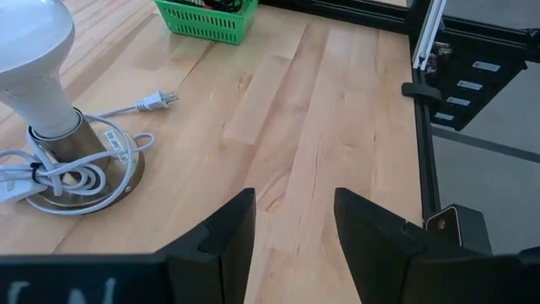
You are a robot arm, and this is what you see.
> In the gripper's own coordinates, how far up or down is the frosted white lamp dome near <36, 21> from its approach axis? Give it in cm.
Up: 7.4 cm
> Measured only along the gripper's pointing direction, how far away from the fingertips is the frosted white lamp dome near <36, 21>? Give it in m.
~0.076 m
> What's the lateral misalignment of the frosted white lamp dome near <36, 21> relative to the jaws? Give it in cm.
Left: 14.6 cm
